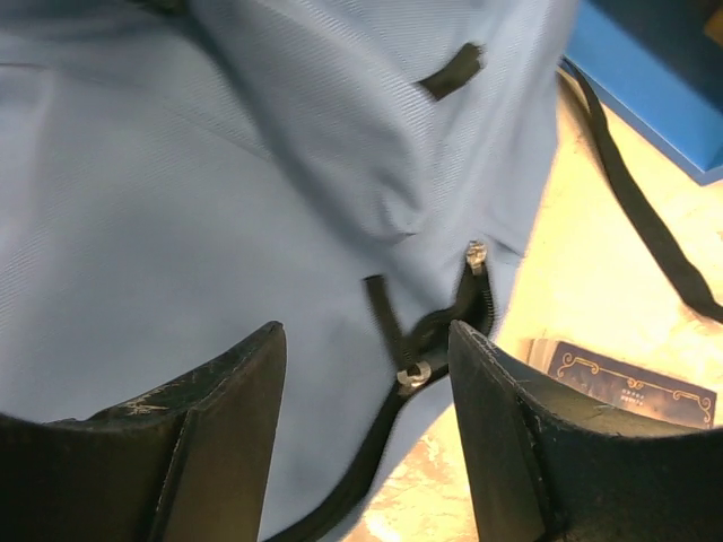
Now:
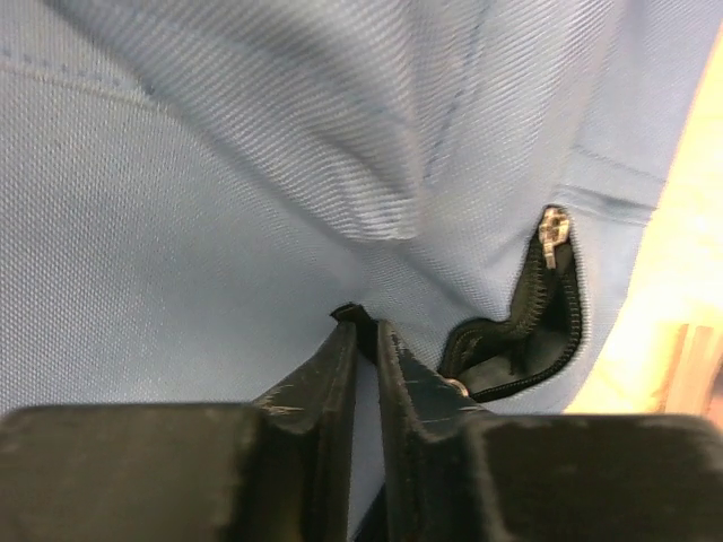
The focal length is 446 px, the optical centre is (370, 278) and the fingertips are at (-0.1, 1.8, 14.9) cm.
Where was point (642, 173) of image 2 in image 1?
[516, 233]
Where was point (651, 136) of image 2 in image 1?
[521, 212]
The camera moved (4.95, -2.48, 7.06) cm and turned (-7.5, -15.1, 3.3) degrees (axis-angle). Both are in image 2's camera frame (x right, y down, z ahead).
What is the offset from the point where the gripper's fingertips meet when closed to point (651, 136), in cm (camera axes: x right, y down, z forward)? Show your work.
Match in image 1: (521, 212)
Lens distortion: small, but the shift is too small to rely on once the turn is undone
Depth by eye ≈ 17.8 cm
Right of the camera ≈ 11.4 cm
Down from the camera ≈ -5.8 cm
Offset = (right, down, depth) - fingertips = (11.4, -5.8, 17.8) - (-0.1, 1.8, 14.9) = (11.5, -7.6, 2.9) cm
Is that point where the fingertips would close? no
